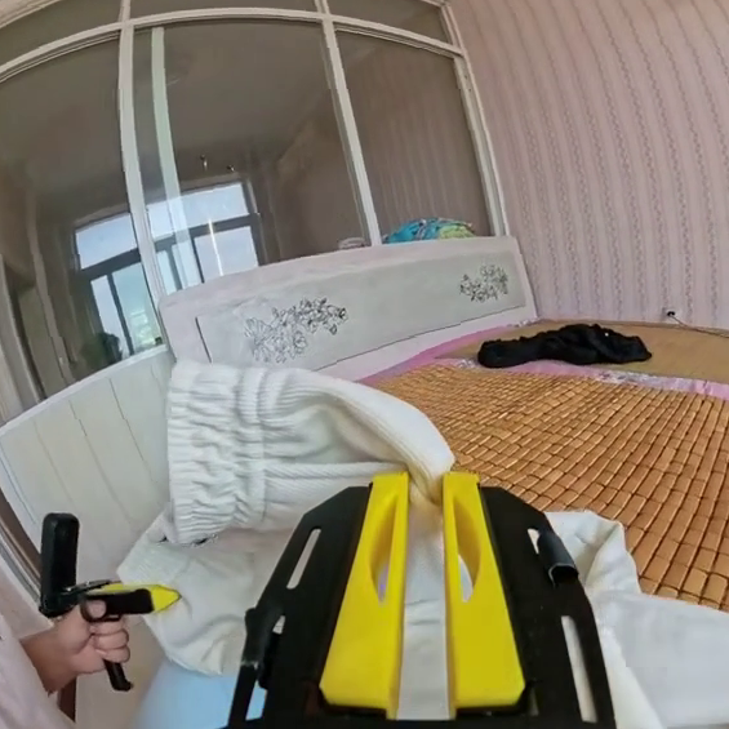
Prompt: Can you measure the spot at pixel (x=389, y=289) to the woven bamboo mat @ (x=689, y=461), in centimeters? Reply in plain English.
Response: The estimated distance from the woven bamboo mat @ (x=689, y=461) to the spot at pixel (x=389, y=289) is 126.7 centimeters.

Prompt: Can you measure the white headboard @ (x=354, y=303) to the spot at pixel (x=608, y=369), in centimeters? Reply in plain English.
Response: The estimated distance from the spot at pixel (x=608, y=369) to the white headboard @ (x=354, y=303) is 93.8 centimeters.

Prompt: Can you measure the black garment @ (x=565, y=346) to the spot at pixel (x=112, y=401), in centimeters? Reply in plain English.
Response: The estimated distance from the spot at pixel (x=112, y=401) to the black garment @ (x=565, y=346) is 158.5 centimeters.

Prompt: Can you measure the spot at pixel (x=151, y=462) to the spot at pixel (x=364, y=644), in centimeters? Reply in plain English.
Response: The estimated distance from the spot at pixel (x=364, y=644) to the spot at pixel (x=151, y=462) is 146.5 centimeters.

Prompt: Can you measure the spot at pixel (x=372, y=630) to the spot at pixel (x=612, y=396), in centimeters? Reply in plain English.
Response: The estimated distance from the spot at pixel (x=612, y=396) to the spot at pixel (x=372, y=630) is 86.3 centimeters.

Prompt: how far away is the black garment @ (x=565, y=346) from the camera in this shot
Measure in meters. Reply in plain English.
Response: The black garment @ (x=565, y=346) sits 1.081 meters from the camera.

